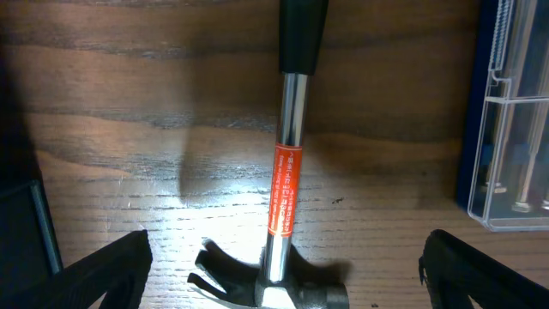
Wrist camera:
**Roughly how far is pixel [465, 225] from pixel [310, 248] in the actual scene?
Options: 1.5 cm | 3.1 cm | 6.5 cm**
6.5 cm

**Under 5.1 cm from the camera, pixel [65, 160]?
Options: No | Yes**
No

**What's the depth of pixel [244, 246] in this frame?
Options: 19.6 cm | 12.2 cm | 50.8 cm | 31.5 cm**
12.2 cm

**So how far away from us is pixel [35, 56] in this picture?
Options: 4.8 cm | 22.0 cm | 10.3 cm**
10.3 cm

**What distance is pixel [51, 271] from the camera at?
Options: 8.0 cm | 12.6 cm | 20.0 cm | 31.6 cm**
12.6 cm

